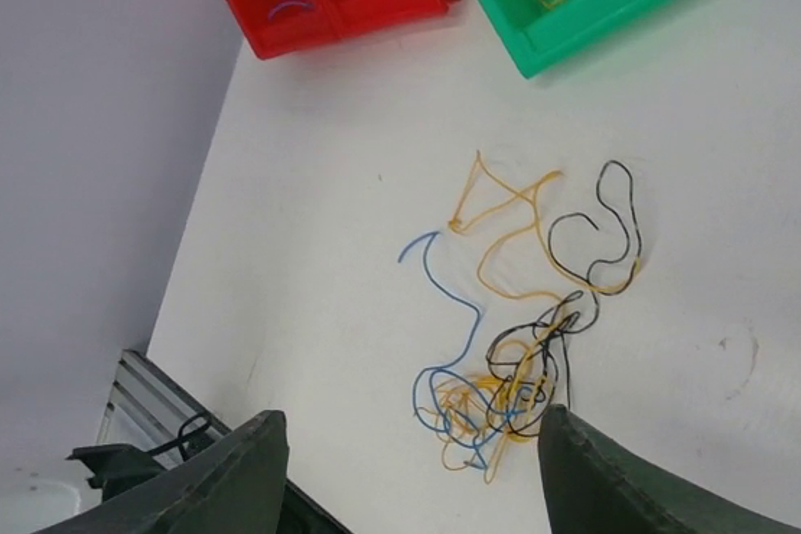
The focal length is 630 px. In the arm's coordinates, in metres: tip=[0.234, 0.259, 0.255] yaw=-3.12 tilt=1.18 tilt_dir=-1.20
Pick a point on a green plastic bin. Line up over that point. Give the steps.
Green plastic bin: pixel (546, 33)
Going straight down, the gripper lands at: (713, 435)
Error right in the image ≈ -0.065 m
Error up in the image ≈ 0.248 m
Image right, in the arm's axes = (cos(yaw), sin(yaw)) = (cos(-3.12), sin(-3.12)) = (-1.000, -0.022)
Image up, in the arm's axes = (-sin(yaw), cos(yaw)) = (0.022, -1.000)
Move = error right × image right + error up × image up = -0.065 × (-1.000, -0.022) + 0.248 × (0.022, -1.000) = (0.070, -0.247) m
Target = tip + move = (0.234, 0.259) + (0.070, -0.247) = (0.304, 0.012) m
Length of the move = √(0.070² + (-0.247)²) = 0.257 m
Lined up to begin with (within 0.02 m)? 0.257 ≥ 0.02, so no
